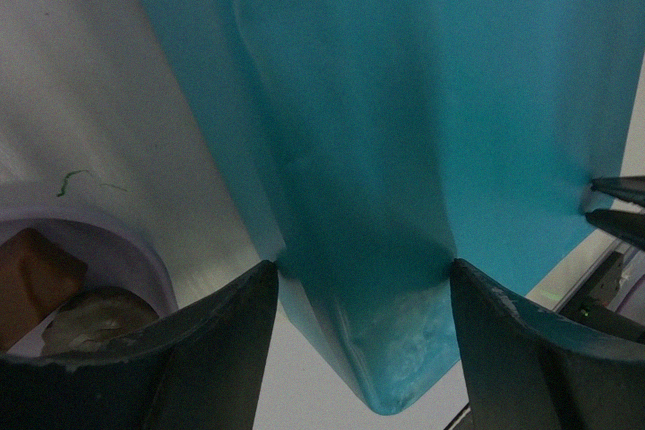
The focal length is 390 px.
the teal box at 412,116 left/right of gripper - right
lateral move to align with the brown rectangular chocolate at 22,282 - left 9.1 cm
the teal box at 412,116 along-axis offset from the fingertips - 1.5 cm
